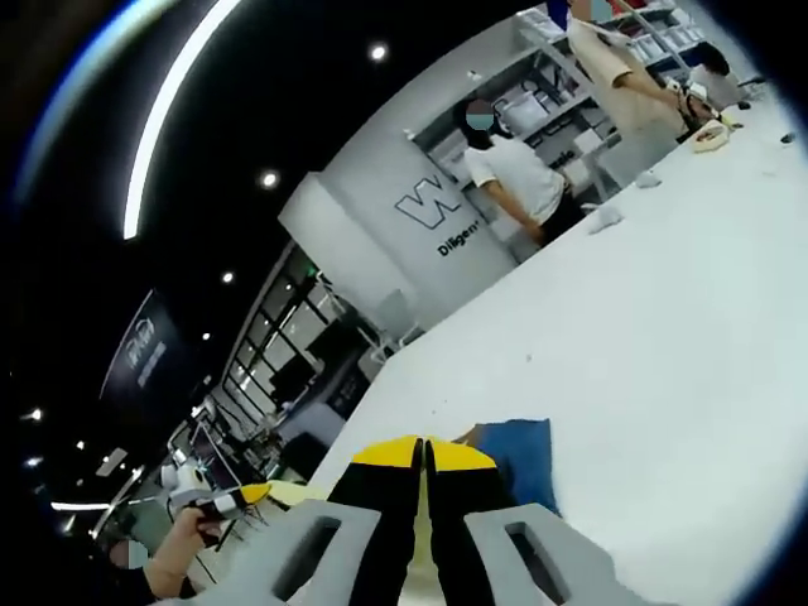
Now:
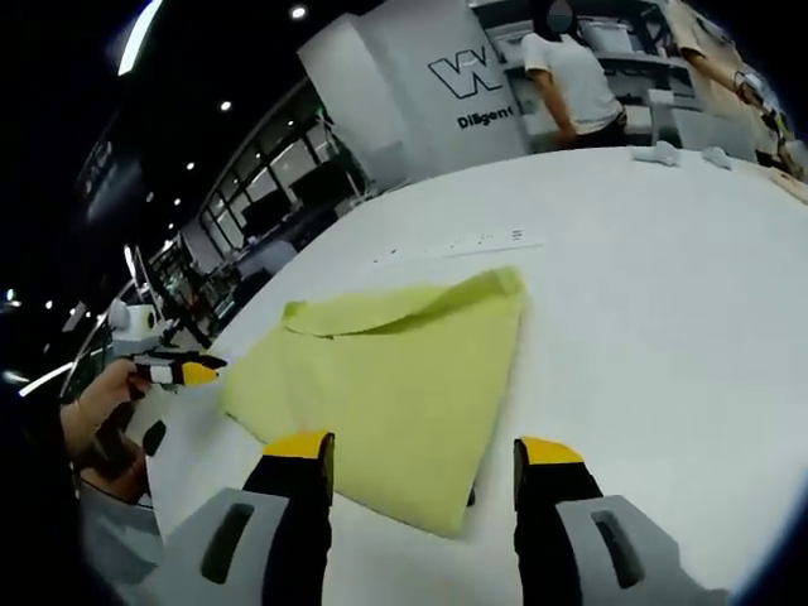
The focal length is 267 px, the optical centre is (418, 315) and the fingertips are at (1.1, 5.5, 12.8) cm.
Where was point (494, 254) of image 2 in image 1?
[516, 384]
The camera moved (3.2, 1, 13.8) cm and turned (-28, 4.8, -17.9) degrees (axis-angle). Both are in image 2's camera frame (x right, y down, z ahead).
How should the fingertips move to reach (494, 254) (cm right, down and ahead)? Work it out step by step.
Match in image 1: (516, 384)
Lens distortion: too large to triangulate
Estimated depth: about 30.3 cm
Right of the camera: about 9.0 cm
Down from the camera: about -7.3 cm
Offset = (right, down, depth) - fingertips = (9.0, -7.3, 30.3) - (1.1, 5.5, 12.8) = (7.9, -12.8, 17.5) cm
Is that point where the fingertips would close? no
